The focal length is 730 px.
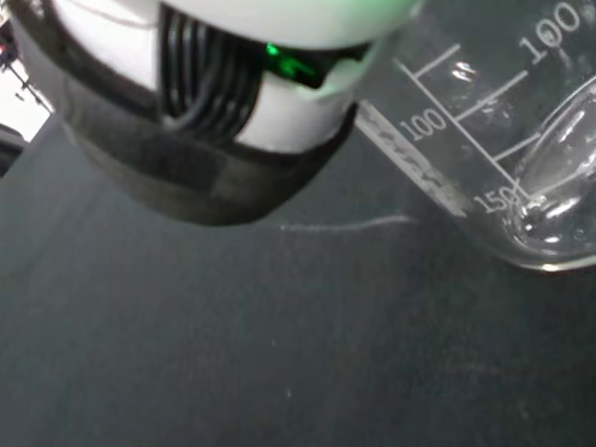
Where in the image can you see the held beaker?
(568,139)

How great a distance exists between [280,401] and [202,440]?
2.6 cm

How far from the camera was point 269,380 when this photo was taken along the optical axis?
0.594ft

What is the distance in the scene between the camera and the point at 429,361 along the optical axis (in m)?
0.146

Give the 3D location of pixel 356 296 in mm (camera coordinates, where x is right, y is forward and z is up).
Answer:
(14, 178, -18)

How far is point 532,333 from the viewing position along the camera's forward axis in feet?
0.433

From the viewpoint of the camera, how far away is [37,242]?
0.431 metres

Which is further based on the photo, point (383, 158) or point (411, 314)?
point (383, 158)

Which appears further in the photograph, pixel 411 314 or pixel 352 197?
pixel 352 197

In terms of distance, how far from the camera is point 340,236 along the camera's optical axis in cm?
20.1

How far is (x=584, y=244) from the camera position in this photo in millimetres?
133

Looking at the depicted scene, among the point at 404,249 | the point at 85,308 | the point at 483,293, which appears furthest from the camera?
the point at 85,308

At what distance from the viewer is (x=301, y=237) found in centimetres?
21.6

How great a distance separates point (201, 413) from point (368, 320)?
0.055 metres

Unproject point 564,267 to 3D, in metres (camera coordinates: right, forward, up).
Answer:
(0.050, 0.136, -0.008)

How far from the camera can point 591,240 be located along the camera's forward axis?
0.132m

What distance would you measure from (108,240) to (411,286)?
210mm

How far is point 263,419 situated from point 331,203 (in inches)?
2.77
